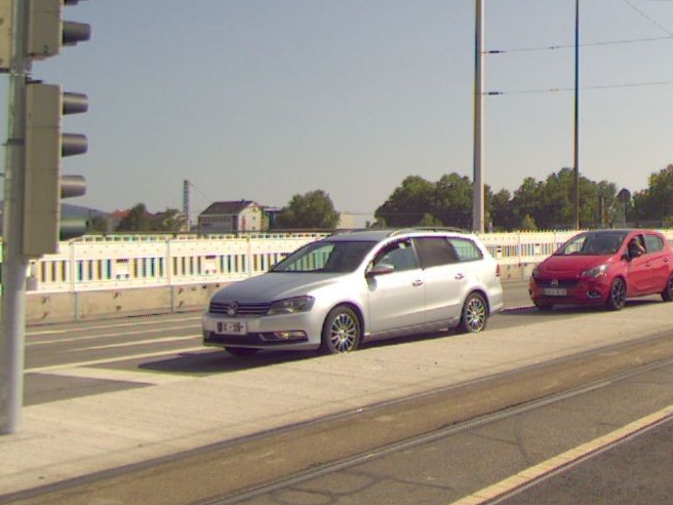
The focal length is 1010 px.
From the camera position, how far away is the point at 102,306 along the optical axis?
20521mm

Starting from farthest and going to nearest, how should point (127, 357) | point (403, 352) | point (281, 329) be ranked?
point (127, 357), point (281, 329), point (403, 352)

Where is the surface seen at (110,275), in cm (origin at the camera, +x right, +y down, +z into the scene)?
(-427, 39, 2088)

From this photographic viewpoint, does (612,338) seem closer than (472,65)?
Yes

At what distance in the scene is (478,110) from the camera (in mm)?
34171

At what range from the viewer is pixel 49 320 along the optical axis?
62.8 feet

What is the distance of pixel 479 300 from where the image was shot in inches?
561

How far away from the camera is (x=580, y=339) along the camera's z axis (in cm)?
1168

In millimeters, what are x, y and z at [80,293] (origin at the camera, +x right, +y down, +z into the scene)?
(-4656, 688, 20202)

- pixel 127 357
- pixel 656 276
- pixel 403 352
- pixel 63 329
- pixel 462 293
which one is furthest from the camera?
pixel 656 276

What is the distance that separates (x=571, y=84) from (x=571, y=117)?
1.28 meters

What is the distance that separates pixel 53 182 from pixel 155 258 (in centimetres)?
1410

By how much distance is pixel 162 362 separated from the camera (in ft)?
39.7

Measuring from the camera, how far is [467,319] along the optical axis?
14.0 metres

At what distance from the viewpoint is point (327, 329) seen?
1176 cm

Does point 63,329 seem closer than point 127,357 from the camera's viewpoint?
No

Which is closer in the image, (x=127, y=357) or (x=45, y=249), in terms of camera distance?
(x=45, y=249)

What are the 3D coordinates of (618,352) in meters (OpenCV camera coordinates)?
(3.01, 1.04, 10.54)

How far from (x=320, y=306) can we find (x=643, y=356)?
3656mm

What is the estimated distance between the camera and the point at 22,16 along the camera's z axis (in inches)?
291

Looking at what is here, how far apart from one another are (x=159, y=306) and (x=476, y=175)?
1551 centimetres

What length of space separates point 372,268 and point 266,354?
157 centimetres

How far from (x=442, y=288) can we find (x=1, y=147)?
7.11m
